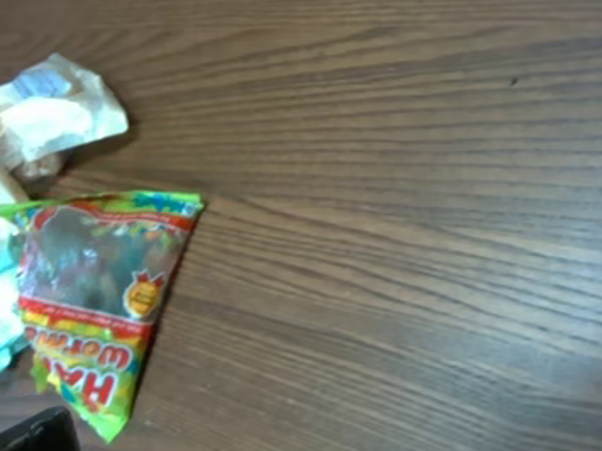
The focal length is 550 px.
- How far does the camera sit from the point at column 172, row 319?
A) 37.9 centimetres
B) 63.2 centimetres
- A)
- From the camera's point of view, which is nearer: the point at column 90, row 182 or the point at column 440, row 183?
A) the point at column 90, row 182
B) the point at column 440, row 183
- B)
- the depth at the point at column 440, row 304?
A) 10.1 centimetres
B) 29.3 centimetres
C) 49.9 centimetres
D) 17.2 centimetres
- B)
- depth of the point at column 565, row 44
A) 18.7 centimetres
B) 12.2 centimetres
C) 28.7 centimetres
D) 44.0 centimetres
- C)
